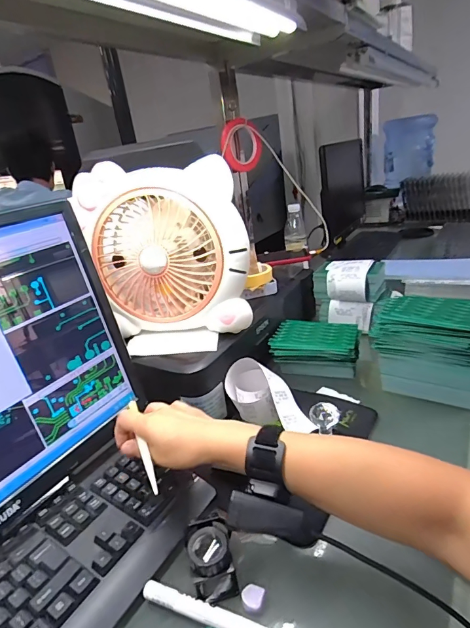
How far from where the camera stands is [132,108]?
100.73 inches

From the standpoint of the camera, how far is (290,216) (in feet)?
3.551

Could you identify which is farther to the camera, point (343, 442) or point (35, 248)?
point (35, 248)

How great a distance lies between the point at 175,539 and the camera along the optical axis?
415mm

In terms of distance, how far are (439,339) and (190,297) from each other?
0.359 metres

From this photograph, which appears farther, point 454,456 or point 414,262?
point 414,262

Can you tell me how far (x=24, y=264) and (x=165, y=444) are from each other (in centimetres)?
24.9

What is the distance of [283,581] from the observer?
37.6cm

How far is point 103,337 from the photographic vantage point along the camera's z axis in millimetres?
502

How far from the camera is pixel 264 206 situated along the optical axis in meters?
1.896

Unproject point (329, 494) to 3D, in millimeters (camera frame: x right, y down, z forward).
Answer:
(84, 161, 347)

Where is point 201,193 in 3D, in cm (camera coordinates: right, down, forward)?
(-4.5, -16.5, 53.0)

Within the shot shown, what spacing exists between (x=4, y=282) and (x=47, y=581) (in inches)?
11.68

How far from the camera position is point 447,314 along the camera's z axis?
56.1 cm

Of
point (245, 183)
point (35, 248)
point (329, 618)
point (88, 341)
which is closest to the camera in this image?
point (329, 618)

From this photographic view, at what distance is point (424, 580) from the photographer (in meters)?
0.363

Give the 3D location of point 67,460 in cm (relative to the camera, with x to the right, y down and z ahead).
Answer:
(-19.7, 17.2, 45.7)

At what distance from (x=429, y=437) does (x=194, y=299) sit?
41.4 cm

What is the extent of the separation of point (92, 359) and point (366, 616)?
15.26 inches

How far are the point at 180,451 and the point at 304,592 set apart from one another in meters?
0.174

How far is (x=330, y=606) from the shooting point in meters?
0.353

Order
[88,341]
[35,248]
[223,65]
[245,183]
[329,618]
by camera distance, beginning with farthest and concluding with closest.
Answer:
[245,183], [223,65], [88,341], [35,248], [329,618]

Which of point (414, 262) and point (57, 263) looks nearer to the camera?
point (57, 263)
